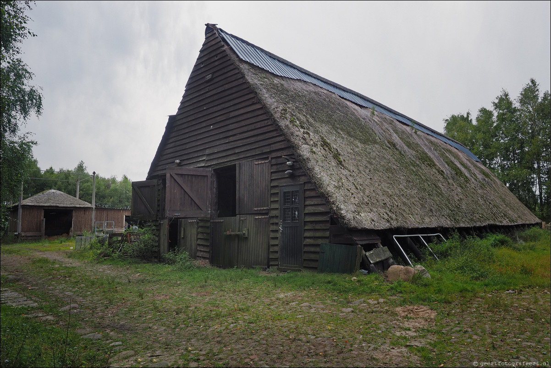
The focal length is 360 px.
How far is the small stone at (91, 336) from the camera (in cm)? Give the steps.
Opposite edges: (82, 336), (102, 336)
Actual size ≈ 29.9 cm
Size in the image = 102 - 82 = 20 px
Distance = focal length · actual size / size in the image = 360 · 29.9 / 20 = 538.2 cm
